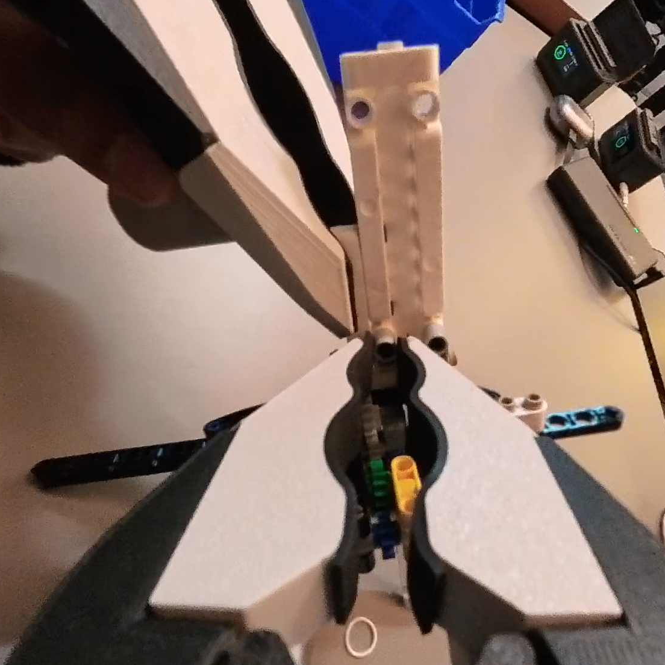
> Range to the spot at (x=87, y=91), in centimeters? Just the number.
12.5
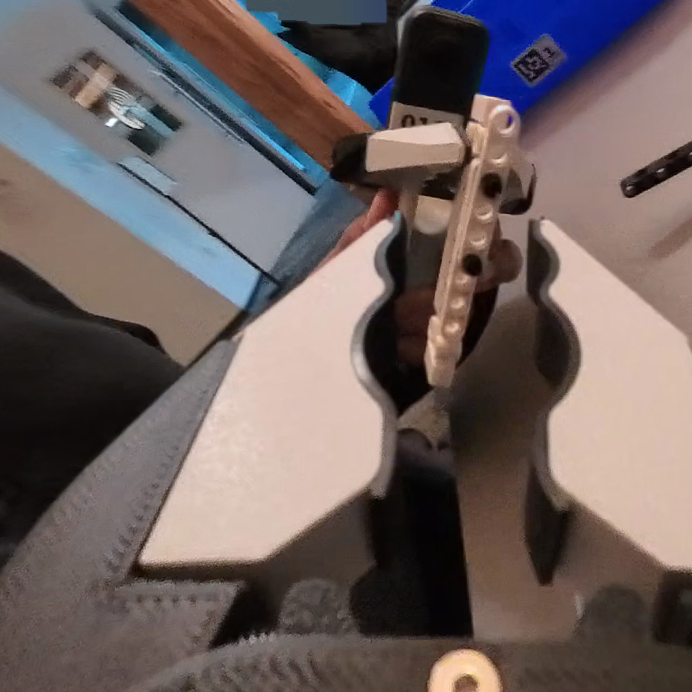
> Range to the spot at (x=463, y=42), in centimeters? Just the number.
28.7
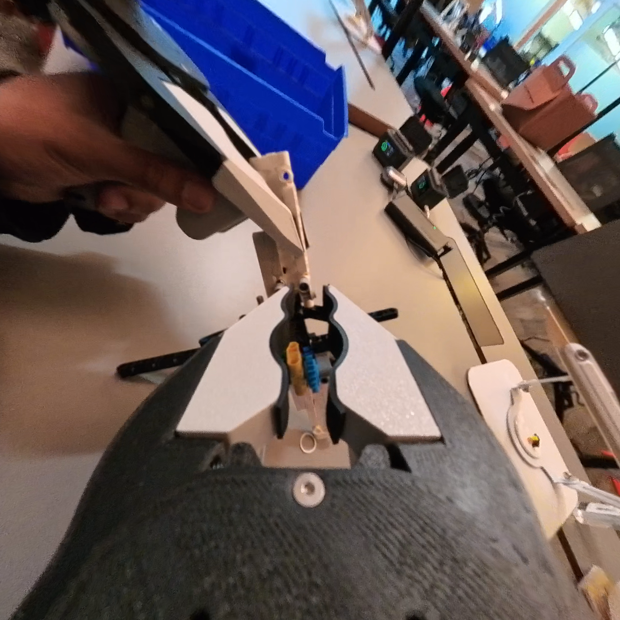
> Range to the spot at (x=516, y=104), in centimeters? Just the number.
159.9
